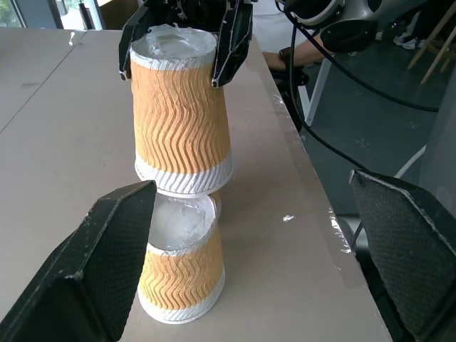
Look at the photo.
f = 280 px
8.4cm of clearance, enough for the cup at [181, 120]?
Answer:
Yes.
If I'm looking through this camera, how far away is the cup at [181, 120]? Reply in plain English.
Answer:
15.9cm.
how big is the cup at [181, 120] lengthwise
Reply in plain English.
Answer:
10.5cm, roughly.
